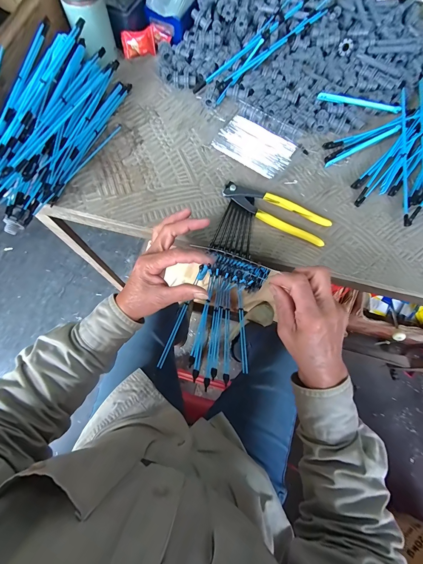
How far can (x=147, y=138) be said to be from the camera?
44.1 cm

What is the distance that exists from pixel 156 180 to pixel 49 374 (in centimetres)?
30.4

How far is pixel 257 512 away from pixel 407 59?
2.612ft

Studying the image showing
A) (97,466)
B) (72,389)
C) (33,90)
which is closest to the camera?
(97,466)

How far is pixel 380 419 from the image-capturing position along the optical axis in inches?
39.96

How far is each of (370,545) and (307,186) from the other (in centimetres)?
44.0

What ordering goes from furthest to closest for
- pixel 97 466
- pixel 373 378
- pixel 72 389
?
1. pixel 373 378
2. pixel 72 389
3. pixel 97 466

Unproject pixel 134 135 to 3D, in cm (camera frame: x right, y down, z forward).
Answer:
(-12.7, -24.3, 44.1)

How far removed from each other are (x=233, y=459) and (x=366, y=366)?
891mm

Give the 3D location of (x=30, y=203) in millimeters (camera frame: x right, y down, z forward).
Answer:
(-246, -106, 362)

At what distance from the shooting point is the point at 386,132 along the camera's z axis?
438 mm

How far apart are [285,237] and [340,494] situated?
30.9 centimetres

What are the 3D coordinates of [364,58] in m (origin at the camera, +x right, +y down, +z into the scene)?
(0.275, -0.401, 0.480)

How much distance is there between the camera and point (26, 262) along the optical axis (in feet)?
3.736

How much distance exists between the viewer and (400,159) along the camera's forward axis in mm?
430

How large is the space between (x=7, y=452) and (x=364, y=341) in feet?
3.571

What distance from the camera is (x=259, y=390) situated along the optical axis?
1.687ft

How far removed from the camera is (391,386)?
3.404ft

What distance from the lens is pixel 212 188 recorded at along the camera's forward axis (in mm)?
416

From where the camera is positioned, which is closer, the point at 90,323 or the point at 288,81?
the point at 90,323

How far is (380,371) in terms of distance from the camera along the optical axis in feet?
3.468

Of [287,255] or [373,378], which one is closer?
[287,255]

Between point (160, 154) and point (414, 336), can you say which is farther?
point (414, 336)
